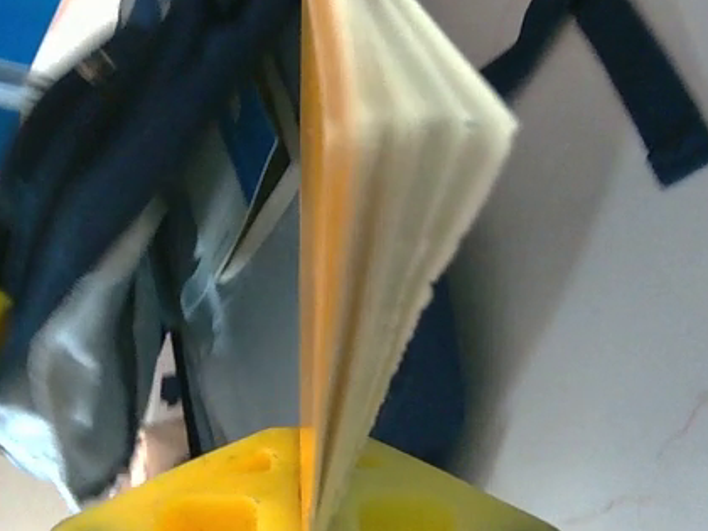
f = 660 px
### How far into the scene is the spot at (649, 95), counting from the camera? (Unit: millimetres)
That's 276mm.

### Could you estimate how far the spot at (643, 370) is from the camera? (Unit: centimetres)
Depth: 27.1cm.

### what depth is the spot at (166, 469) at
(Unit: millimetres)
Roughly 524mm from the viewpoint.

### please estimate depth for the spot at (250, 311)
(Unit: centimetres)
44.5cm or so.

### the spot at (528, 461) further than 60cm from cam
no

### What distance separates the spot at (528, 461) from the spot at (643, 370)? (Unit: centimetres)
It's about 7.0cm.

